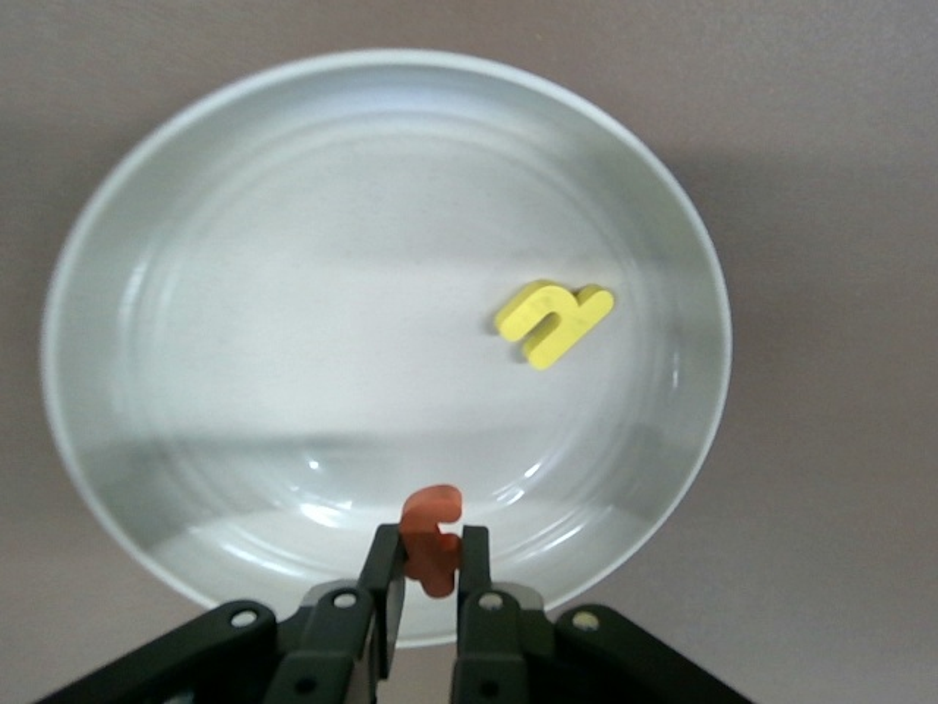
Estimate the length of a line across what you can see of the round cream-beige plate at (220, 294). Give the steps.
True size ≈ 18.9 cm
Opposite edges: (41, 337), (731, 325)
Size in pixels = √((731 - 41)² + (337 - 325)²) = 690 px
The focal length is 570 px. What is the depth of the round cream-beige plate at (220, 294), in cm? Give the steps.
Distance from the camera = focal length × true size / size in pixels = 570 × 18.9 / 690 = 15.6 cm
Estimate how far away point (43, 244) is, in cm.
15.9
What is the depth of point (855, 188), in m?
0.182
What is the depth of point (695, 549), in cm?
24.4
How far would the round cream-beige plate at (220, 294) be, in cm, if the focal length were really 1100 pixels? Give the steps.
Distance from the camera = focal length × true size / size in pixels = 1100 × 18.9 / 690 = 30.1 cm
